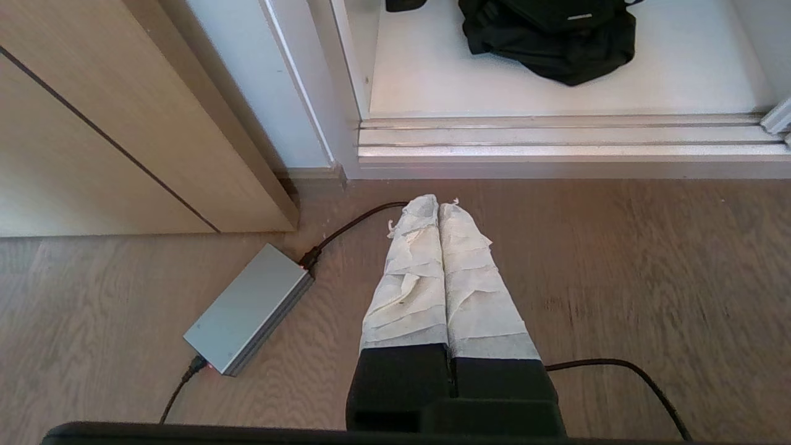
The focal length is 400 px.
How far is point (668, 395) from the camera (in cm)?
61.2
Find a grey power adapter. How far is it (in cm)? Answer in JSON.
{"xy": [232, 329], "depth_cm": 64.8}
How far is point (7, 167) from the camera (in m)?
0.565
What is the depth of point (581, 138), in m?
0.736
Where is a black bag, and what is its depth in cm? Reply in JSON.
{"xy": [566, 36], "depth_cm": 76.3}
